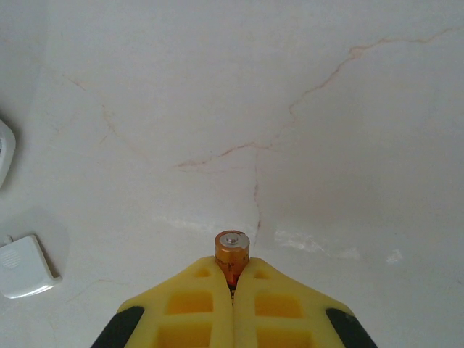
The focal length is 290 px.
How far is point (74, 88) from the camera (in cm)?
13.3
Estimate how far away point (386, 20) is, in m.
0.093
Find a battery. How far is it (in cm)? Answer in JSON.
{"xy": [232, 250], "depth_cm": 8.2}
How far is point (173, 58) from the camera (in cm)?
11.6
